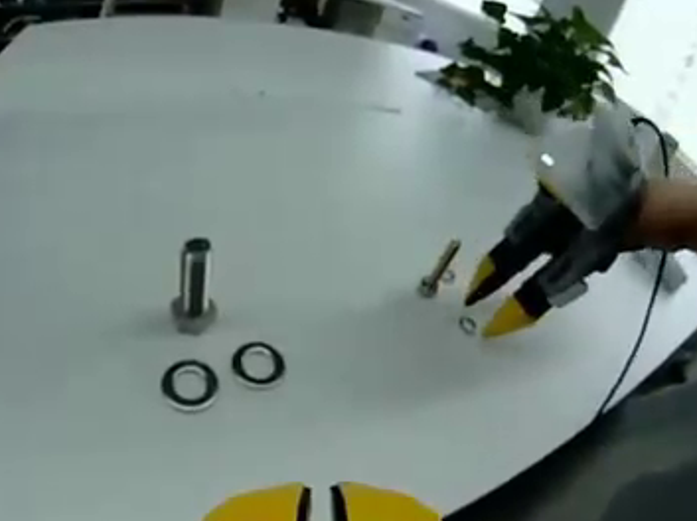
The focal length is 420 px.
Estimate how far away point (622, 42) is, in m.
2.377
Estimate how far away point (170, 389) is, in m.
0.249
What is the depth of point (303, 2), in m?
3.430
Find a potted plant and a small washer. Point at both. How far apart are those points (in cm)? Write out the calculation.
Potted plant: at (549, 66), depth ≈ 79.1 cm
Small washer: at (198, 370), depth ≈ 26.5 cm
Offset across the image ≈ 91.0 cm
Depth offset = 79.1 - 26.5 = 52.6 cm
Straight-line distance = sqrt(offset across the image^2 + depth offset^2) = sqrt(91.0^2 + 52.6^2) = 105.1 cm
